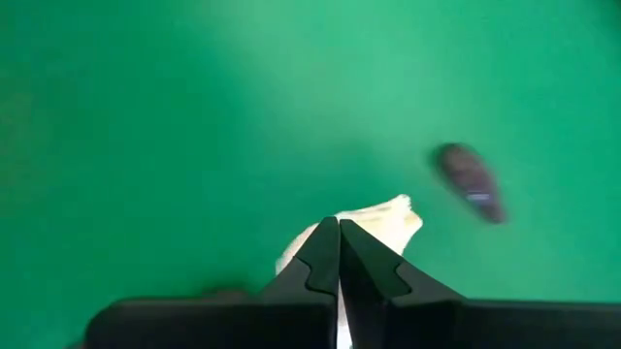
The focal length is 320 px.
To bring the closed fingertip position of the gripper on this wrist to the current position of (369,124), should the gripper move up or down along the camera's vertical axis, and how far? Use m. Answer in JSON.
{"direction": "up", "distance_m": 0.052}

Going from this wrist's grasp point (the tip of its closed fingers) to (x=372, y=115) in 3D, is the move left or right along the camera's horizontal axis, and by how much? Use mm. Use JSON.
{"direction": "right", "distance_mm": 29}

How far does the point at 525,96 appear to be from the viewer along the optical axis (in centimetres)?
19.3

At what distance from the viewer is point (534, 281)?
0.197 meters

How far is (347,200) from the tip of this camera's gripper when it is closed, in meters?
0.105

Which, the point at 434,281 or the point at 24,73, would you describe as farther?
the point at 24,73

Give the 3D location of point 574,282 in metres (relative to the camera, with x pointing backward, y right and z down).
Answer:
(-0.193, 0.162, 0.066)

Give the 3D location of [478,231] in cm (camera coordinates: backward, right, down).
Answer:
(-20.1, 10.7, 3.5)

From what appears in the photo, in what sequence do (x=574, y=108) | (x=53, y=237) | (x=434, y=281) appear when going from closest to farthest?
(x=434, y=281) < (x=574, y=108) < (x=53, y=237)

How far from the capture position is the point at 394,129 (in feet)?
0.676

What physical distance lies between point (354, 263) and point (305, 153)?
0.461 ft

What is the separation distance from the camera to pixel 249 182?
0.733ft

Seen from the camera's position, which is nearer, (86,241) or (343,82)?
(343,82)

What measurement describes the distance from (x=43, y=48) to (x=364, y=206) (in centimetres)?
27.5

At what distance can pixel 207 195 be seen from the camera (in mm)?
229

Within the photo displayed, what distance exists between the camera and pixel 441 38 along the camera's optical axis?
0.653ft

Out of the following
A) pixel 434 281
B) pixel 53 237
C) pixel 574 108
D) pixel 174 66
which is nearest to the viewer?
pixel 434 281

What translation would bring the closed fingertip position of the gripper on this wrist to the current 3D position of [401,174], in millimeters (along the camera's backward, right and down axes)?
(-98, 48, -20)

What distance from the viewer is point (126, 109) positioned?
236mm

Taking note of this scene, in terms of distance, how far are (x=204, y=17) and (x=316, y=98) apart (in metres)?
0.101

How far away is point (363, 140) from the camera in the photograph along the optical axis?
0.688ft

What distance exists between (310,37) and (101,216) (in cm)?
20.8

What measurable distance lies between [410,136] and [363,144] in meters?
0.031

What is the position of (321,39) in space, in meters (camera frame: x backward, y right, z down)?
(-0.211, 0.006, -0.092)

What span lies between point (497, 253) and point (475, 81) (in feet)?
0.360

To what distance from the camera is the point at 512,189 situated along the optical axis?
0.644 ft

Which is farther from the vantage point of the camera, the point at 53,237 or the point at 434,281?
the point at 53,237
